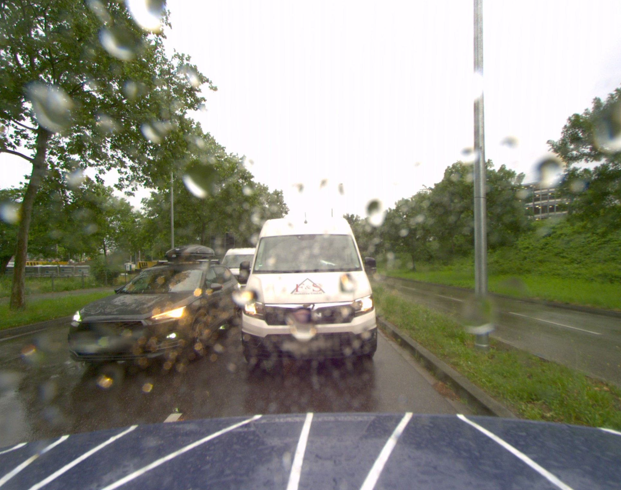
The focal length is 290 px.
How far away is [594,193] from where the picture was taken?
39.3 ft

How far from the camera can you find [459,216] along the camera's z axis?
23266mm

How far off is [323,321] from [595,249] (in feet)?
87.4

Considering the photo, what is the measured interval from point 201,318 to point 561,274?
890 inches

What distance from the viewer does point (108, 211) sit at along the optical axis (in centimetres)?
1302

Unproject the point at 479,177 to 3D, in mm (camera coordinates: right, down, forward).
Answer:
(2422, -955, 4312)

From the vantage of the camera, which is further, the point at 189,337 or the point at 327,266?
the point at 327,266

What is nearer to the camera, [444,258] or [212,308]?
[212,308]

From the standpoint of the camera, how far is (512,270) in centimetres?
2442

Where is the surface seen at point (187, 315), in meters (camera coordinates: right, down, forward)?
(-1.96, 1.13, 4.57)

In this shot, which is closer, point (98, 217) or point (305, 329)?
point (305, 329)

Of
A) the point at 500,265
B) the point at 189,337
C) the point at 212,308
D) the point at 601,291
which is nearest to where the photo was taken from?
the point at 189,337

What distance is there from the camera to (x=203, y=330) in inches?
200

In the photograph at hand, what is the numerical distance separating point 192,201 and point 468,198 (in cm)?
2263

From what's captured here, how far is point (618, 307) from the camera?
9673 mm

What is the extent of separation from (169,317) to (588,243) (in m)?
29.5

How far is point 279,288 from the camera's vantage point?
14.0 feet

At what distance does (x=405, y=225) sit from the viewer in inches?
1453

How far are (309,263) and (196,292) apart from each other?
2.27 m

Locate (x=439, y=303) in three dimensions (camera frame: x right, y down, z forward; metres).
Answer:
(5.53, 2.55, 12.44)

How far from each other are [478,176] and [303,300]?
3.10m

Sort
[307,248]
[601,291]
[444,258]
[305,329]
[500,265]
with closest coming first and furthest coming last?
[305,329] → [307,248] → [601,291] → [500,265] → [444,258]

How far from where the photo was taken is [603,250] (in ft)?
67.8
